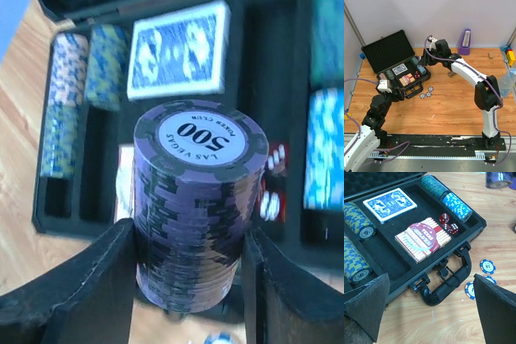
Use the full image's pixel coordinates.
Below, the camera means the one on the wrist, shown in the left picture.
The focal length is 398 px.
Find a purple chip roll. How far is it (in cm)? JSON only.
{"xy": [192, 203], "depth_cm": 10.8}
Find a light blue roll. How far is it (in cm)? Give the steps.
Pixel: (338, 148)
Edge pixels: (335, 210), (342, 88)
Size in the image = √((342 − 335)² + (210 − 88)²) = 122 px
Physical size ≈ 7.3 cm
Depth = focal length × physical size ÷ size in the image = 398 × 7.3 ÷ 122 = 23.8 cm
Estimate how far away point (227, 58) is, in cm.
29.5
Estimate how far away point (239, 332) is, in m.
0.325
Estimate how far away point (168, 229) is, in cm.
11.7
